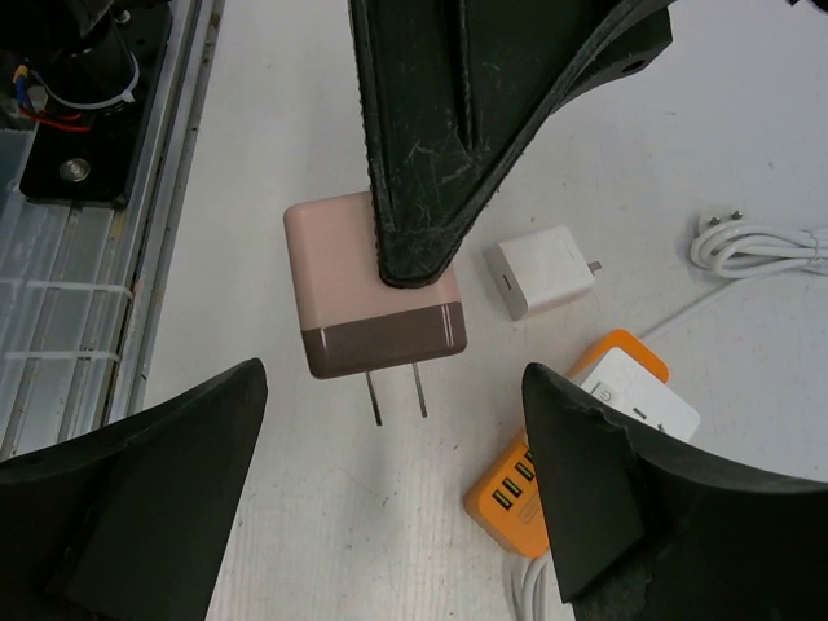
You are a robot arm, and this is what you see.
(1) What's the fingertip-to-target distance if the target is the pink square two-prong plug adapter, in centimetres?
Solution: From the fingertips, the distance to the pink square two-prong plug adapter comes to 3.7 centimetres.
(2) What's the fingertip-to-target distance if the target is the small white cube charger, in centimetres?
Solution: From the fingertips, the distance to the small white cube charger comes to 22.7 centimetres.
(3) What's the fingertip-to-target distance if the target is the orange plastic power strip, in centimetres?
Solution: From the fingertips, the distance to the orange plastic power strip comes to 18.4 centimetres.
